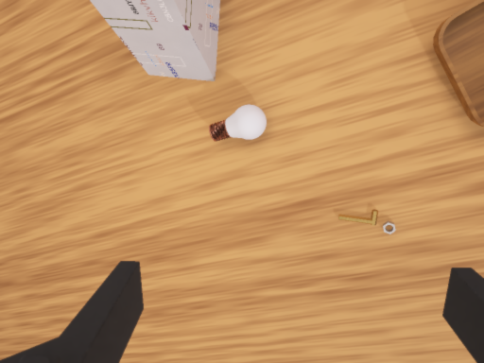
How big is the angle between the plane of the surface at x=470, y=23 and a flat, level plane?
0°.
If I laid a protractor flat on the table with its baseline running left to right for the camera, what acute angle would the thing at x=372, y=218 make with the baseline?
2°.
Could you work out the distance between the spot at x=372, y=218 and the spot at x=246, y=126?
5 inches.
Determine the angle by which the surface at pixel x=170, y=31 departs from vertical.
31°.
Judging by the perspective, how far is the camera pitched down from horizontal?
68°.
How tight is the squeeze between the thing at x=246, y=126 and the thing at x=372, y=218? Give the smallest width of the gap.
4 inches.
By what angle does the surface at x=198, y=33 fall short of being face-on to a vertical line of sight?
90°.
